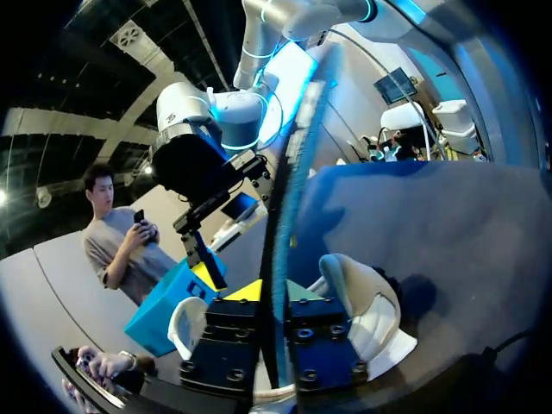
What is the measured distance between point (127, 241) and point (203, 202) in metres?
0.832

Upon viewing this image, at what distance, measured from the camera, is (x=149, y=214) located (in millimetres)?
2132

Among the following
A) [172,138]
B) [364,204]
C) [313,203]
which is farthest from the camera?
[313,203]

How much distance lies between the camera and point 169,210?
2365 mm

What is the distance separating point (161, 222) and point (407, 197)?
2689mm

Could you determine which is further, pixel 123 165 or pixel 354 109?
pixel 123 165

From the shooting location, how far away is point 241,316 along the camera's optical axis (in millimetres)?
69

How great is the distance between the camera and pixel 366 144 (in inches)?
60.75

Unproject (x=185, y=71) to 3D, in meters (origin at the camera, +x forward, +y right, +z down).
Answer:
(3.235, -2.308, -3.604)

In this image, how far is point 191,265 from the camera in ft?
0.579

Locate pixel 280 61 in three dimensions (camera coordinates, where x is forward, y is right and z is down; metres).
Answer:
(1.365, 0.060, -1.485)

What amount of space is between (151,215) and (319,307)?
2.713m

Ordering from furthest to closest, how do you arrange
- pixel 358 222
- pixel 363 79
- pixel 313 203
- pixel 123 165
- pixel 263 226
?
1. pixel 123 165
2. pixel 363 79
3. pixel 263 226
4. pixel 313 203
5. pixel 358 222

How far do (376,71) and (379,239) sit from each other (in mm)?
2715

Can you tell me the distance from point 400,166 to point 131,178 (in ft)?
23.513

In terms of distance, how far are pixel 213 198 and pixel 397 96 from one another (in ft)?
8.436

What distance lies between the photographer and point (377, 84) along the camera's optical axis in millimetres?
1702

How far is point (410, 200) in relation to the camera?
0.258 metres

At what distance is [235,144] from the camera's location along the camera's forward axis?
341mm

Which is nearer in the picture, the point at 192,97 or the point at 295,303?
the point at 295,303

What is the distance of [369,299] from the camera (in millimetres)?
89

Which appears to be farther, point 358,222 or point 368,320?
point 358,222

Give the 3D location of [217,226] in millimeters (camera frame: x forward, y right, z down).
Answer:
(2525, -815, 219)
